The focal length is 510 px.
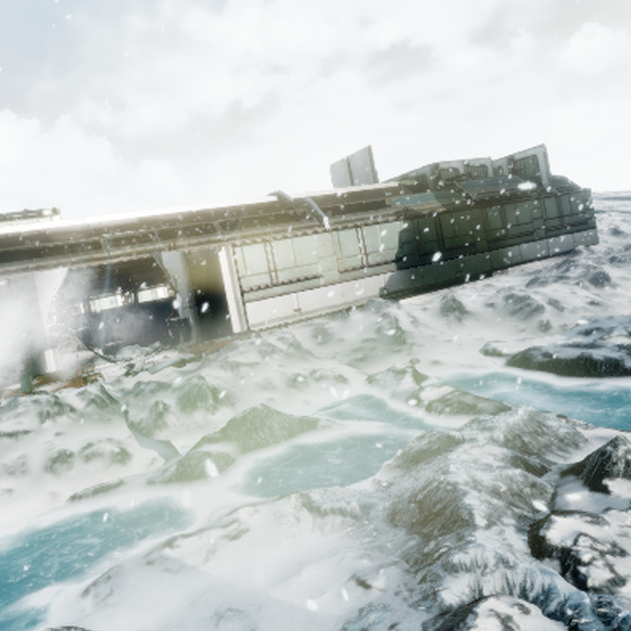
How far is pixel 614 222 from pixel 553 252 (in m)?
16.2

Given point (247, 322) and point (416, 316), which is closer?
point (416, 316)

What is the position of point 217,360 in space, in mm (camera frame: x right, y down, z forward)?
(-2207, 993, 11136)

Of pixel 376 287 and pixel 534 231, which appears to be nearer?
pixel 376 287

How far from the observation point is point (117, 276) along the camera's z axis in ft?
73.0

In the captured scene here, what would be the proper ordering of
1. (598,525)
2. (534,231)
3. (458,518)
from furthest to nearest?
1. (534,231)
2. (458,518)
3. (598,525)

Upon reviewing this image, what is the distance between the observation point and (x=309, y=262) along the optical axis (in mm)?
16682

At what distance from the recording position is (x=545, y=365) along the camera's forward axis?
33.0ft

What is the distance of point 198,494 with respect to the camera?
6997mm

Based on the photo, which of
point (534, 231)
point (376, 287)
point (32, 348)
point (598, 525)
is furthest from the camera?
point (534, 231)

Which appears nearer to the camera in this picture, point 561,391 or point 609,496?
point 609,496

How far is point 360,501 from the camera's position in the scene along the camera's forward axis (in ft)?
19.0

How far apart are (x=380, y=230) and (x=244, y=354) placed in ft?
27.8

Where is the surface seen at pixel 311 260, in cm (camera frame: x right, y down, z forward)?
(-21, -182, 1672)

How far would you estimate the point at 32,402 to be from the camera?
9035 millimetres

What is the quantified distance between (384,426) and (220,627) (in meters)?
5.02

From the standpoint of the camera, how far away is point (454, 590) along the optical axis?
154 inches

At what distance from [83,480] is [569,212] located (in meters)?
23.0

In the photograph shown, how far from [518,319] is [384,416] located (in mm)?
5943

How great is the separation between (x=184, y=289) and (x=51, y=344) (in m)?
3.81

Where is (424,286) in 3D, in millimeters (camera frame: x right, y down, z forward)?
(3881, -1117, 19298)

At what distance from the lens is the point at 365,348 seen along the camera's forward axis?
512 inches

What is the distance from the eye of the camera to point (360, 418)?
9.65 metres
